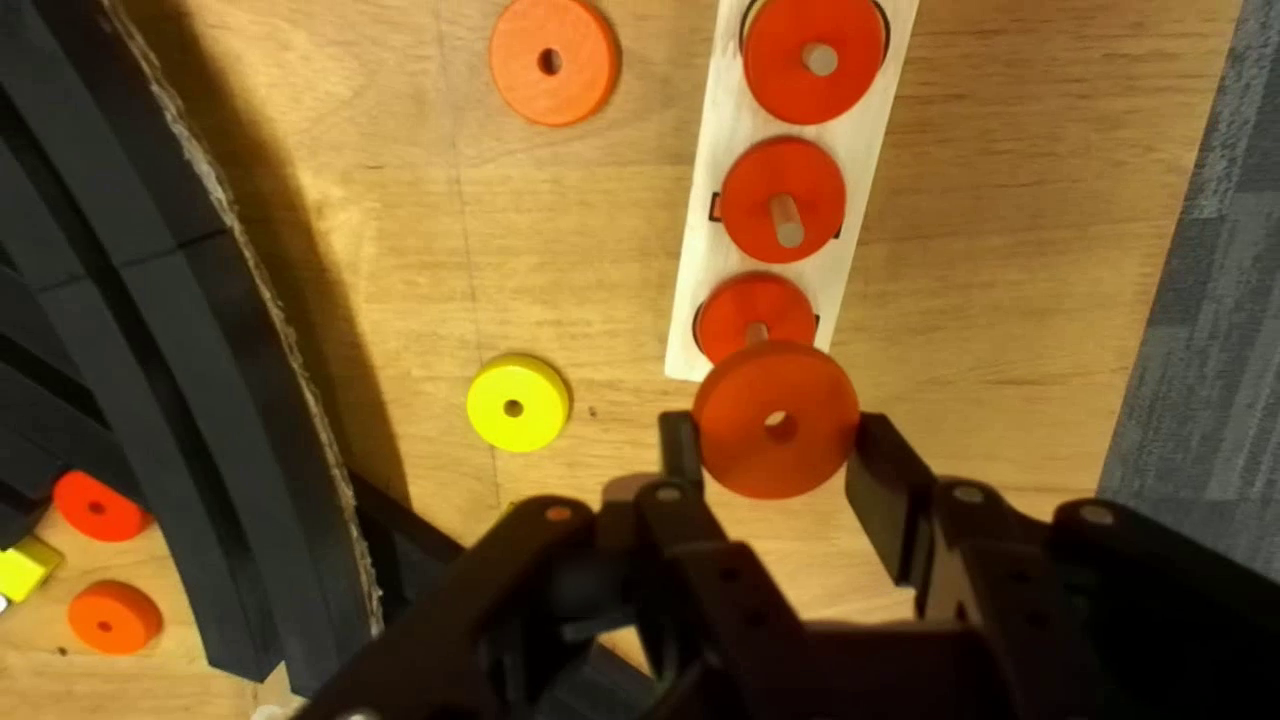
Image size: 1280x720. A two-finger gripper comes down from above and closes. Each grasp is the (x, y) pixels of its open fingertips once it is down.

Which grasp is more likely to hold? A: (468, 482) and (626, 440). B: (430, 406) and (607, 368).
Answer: B

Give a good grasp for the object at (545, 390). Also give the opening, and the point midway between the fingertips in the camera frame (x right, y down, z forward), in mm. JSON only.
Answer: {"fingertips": [[447, 363], [591, 431]], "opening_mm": 59, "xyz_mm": [-46, 12, 276]}

